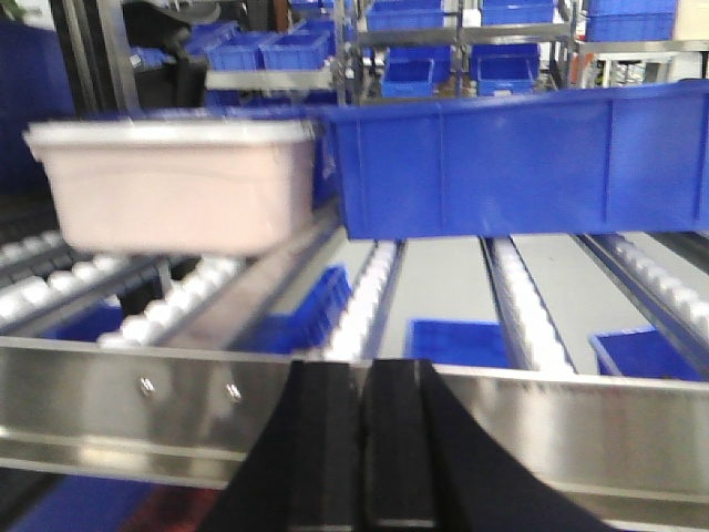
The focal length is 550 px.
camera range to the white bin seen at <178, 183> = 601 millimeters.
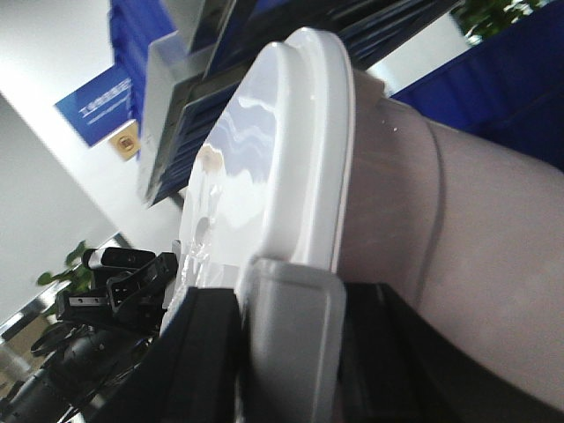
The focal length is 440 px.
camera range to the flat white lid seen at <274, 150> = 105 millimeters.
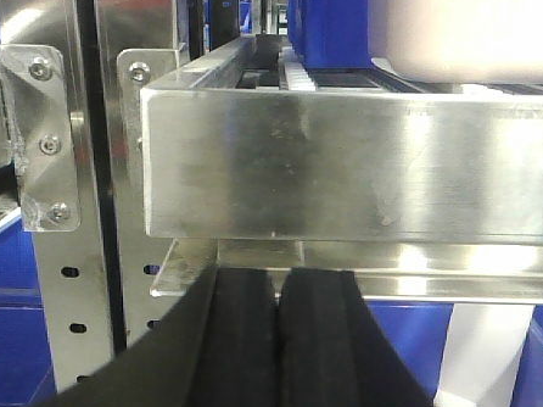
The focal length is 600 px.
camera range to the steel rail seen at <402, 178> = 266 millimeters.
